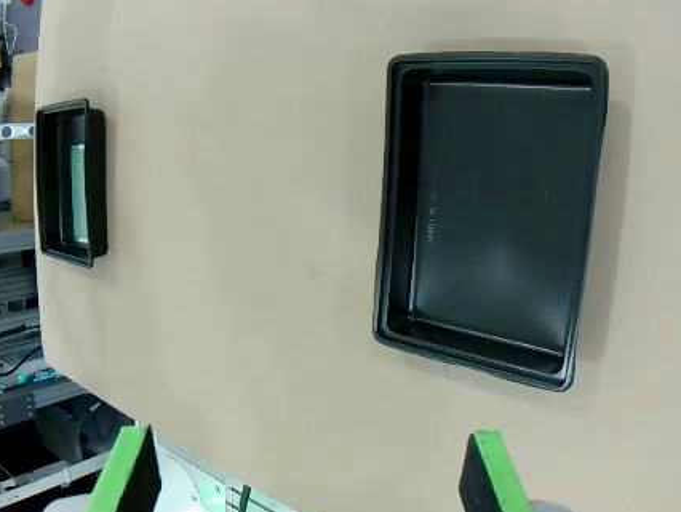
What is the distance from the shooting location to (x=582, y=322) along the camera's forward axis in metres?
0.330

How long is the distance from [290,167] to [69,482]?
6.755 feet

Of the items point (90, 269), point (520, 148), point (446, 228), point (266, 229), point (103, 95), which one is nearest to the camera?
point (520, 148)

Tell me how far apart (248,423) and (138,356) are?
0.178m

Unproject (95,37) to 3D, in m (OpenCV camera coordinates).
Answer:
(-0.284, -0.260, 0.596)

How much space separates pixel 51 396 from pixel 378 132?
5.872 ft

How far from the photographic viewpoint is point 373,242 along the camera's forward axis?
0.413 meters

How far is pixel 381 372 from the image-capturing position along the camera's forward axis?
42.2cm

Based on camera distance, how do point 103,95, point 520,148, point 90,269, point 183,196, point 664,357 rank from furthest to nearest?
point 90,269, point 103,95, point 183,196, point 520,148, point 664,357

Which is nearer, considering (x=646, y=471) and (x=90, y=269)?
(x=646, y=471)

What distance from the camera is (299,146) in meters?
0.442

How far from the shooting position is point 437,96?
14.45 inches

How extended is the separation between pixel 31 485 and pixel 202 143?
6.025 ft

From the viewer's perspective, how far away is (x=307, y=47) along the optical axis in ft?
1.397

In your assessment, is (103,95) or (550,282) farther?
(103,95)

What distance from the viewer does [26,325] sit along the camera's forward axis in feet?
5.298

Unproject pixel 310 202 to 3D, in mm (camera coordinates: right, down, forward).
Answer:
(-23, -42, 442)

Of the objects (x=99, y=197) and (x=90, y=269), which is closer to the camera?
(x=99, y=197)

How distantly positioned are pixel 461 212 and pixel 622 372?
0.479 feet

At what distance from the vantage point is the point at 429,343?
0.368 m

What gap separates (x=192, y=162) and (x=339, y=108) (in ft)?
0.561

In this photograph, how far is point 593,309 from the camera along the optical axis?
0.325 meters

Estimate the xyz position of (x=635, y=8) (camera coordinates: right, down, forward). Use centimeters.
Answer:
(17.6, -14.7, 28.6)
